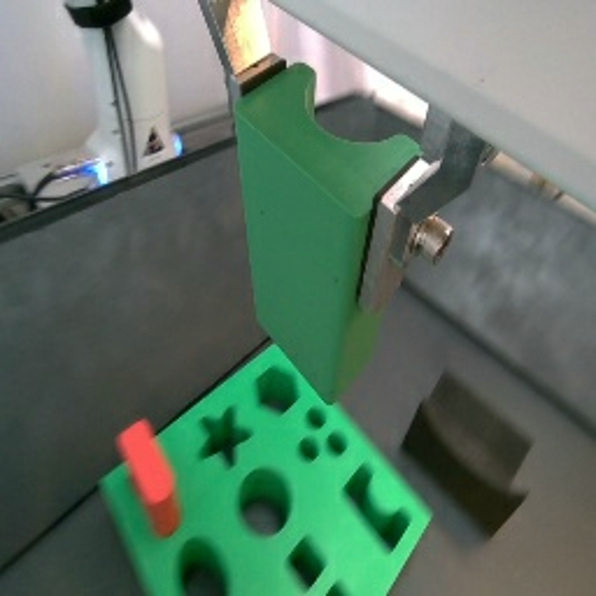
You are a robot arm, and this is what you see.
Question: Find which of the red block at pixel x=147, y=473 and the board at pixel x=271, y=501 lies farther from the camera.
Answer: board

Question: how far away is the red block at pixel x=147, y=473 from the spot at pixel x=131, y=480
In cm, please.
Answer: 6.3

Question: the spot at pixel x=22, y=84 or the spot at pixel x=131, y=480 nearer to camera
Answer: spot at pixel x=131, y=480

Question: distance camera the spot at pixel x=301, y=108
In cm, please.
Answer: 13.0

